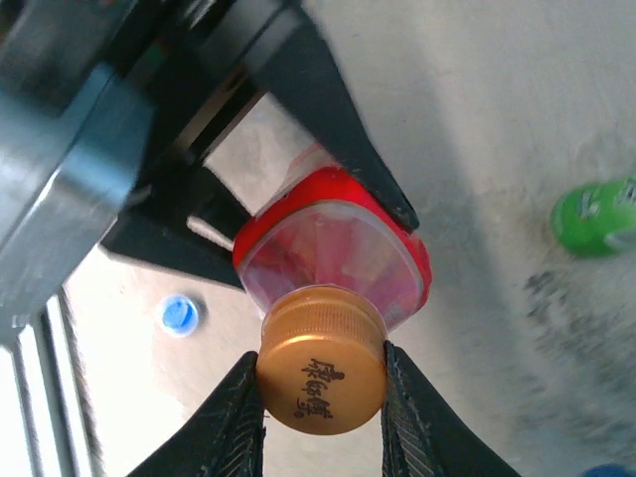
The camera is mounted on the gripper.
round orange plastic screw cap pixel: (324, 373)
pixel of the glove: not in view
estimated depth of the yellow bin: no yellow bin in view
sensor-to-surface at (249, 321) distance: 31.5 centimeters
